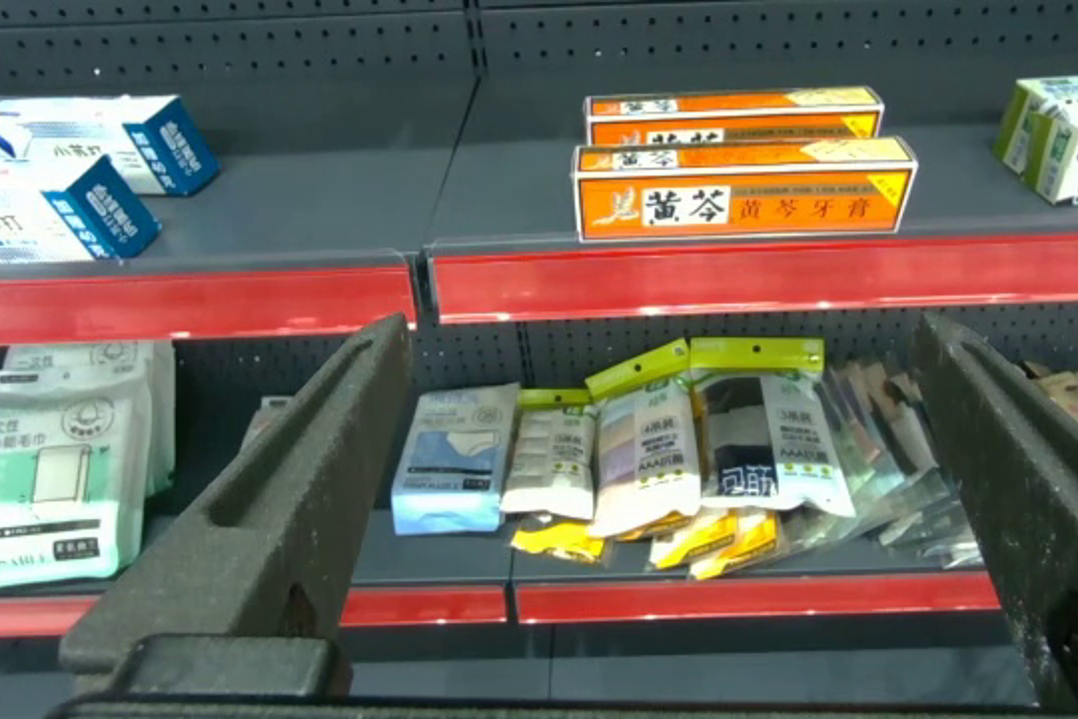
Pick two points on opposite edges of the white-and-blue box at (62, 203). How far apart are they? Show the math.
Physical size ≈ 5.7 cm
Endpoints: (61, 162), (65, 260)
Apparent size = √((65 - 61)² + (260 - 162)²) = 98 px
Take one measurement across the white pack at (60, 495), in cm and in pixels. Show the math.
Physical size ≈ 23.7 cm
Endpoints: (60, 368), (60, 578)
Apparent size = 578 - 368 = 210 px
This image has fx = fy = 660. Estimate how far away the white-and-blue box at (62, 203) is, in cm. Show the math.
Depth = focal length · physical size / apparent size = 660 · 5.7 / 98 = 38.4 cm
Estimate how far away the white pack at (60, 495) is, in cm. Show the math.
Depth = focal length · physical size / apparent size = 660 · 23.7 / 210 = 74.5 cm
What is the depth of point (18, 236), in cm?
37.3
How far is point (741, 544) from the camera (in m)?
0.66
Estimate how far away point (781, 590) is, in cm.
70.1
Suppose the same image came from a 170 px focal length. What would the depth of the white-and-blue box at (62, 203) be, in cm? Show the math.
Depth = focal length · physical size / apparent size = 170 · 5.7 / 98 = 9.9 cm
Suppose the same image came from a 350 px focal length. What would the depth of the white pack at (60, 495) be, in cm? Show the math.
Depth = focal length · physical size / apparent size = 350 · 23.7 / 210 = 39.5 cm
